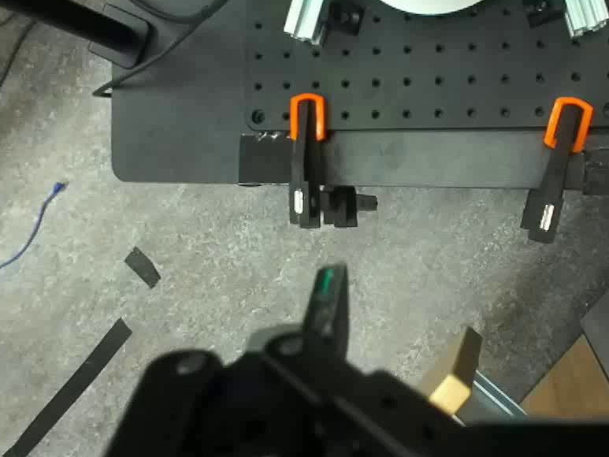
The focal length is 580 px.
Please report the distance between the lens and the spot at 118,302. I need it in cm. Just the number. 147.2
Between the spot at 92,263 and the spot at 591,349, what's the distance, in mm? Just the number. 1148
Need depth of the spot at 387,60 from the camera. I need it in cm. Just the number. 46.0
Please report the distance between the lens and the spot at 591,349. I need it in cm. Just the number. 93.6
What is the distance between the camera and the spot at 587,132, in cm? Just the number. 41.6
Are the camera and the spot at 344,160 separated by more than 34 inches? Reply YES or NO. NO
